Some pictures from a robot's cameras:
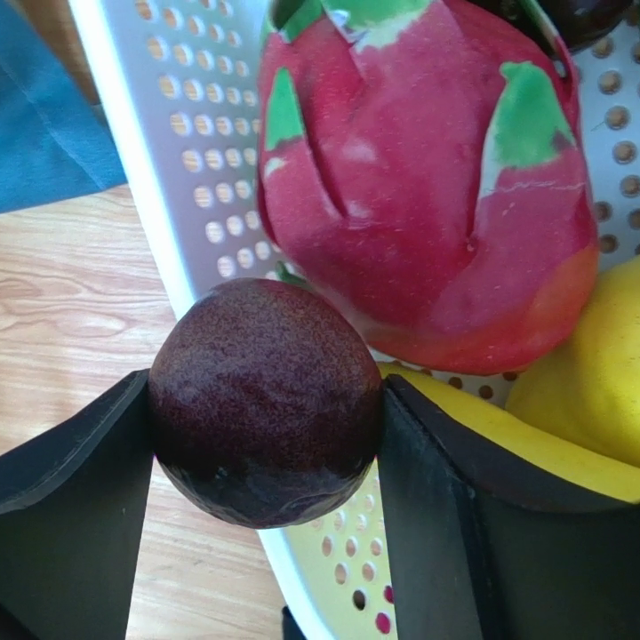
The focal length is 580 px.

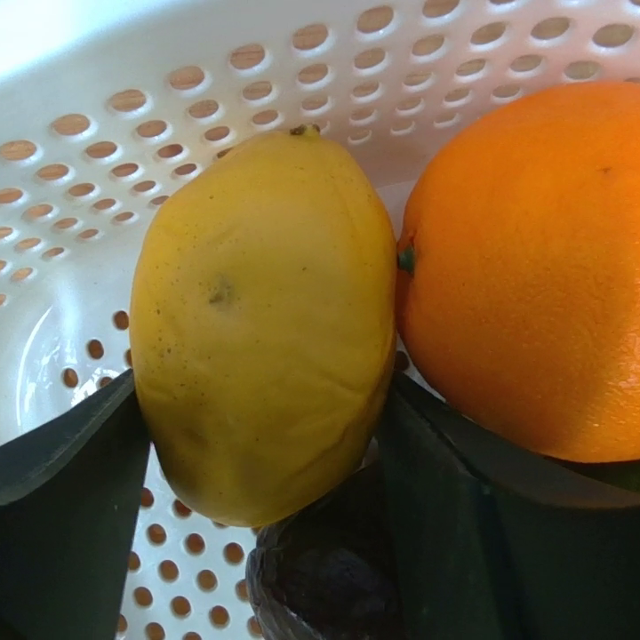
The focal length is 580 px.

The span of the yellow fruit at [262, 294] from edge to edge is 5.4 cm.
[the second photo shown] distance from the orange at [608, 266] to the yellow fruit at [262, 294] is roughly 5.8 cm
